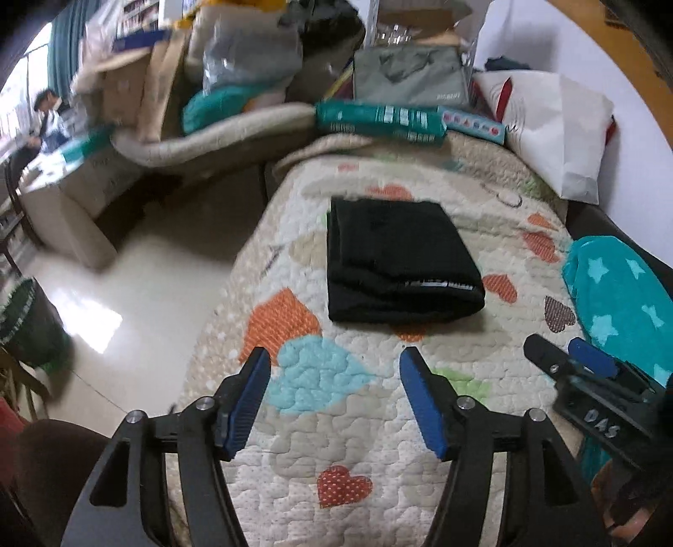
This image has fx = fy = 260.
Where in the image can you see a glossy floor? (138, 294)
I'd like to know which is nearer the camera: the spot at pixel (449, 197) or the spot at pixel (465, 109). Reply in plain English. For the spot at pixel (449, 197) versus the spot at pixel (465, 109), closer to the camera is the spot at pixel (449, 197).
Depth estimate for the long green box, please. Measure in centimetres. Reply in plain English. Looking through the camera, the long green box is about 54 centimeters away.
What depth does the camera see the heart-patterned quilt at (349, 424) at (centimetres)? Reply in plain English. In this image, the depth of the heart-patterned quilt at (349, 424) is roughly 21 centimeters.
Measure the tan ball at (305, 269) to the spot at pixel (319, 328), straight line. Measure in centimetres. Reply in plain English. This photo doesn't show any tan ball.
